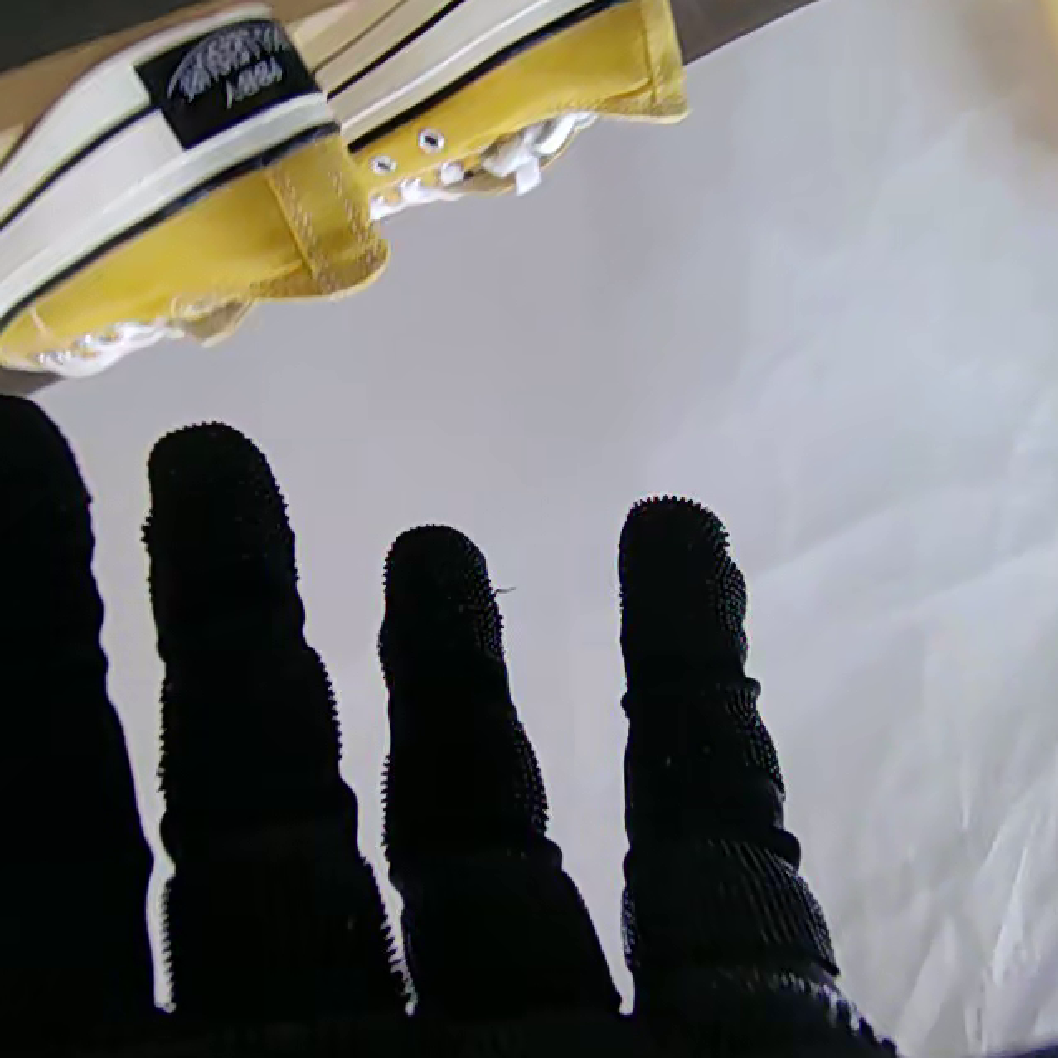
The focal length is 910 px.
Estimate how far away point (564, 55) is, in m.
0.266
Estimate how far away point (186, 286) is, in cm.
23.6
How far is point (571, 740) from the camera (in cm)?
53.0
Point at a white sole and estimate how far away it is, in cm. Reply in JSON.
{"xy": [130, 150], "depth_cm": 21.8}
